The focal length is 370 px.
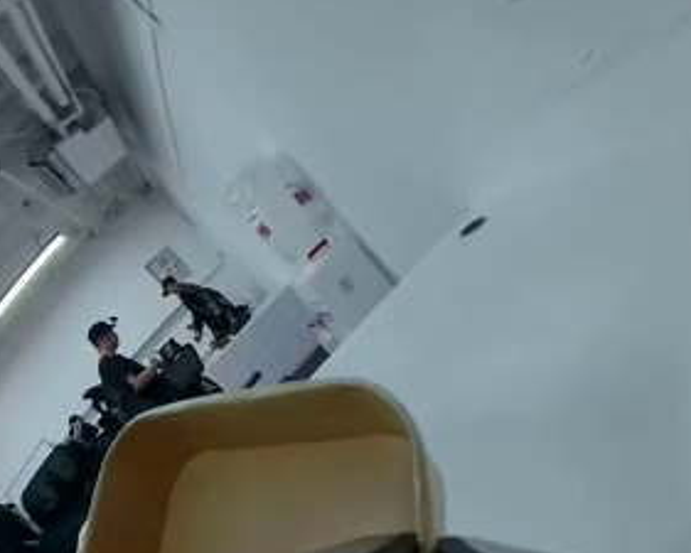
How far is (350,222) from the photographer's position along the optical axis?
1.589 m

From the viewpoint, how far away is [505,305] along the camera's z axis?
0.442 m

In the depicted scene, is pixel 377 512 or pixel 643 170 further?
pixel 643 170

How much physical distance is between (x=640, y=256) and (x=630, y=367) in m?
0.155

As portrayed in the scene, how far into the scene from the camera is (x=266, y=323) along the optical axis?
10.163 feet

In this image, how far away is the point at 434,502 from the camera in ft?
0.300

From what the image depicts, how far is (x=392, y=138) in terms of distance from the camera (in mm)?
1007

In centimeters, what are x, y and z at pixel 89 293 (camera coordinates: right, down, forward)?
(-356.8, 10.7, 489.3)

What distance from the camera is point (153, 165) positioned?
4583mm

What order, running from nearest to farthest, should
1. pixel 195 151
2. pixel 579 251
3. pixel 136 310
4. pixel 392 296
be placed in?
1. pixel 579 251
2. pixel 392 296
3. pixel 195 151
4. pixel 136 310

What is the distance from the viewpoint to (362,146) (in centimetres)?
113.5

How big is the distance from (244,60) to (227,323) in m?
3.204

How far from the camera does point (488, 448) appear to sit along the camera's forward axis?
10.79 inches

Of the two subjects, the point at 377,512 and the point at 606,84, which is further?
the point at 606,84

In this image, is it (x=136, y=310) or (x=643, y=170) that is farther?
(x=136, y=310)

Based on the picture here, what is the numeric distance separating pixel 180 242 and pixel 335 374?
523.9cm

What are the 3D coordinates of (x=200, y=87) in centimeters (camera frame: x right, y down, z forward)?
(-70.5, -91.8, 175.9)

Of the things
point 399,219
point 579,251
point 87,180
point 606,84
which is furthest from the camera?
point 87,180

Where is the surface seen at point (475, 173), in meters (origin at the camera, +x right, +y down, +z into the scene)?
(0.297, -0.251, 0.847)

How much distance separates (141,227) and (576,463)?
19.551 ft

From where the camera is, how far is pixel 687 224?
0.970ft

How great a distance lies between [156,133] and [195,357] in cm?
209.5

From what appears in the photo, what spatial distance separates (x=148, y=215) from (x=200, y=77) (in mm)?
4181
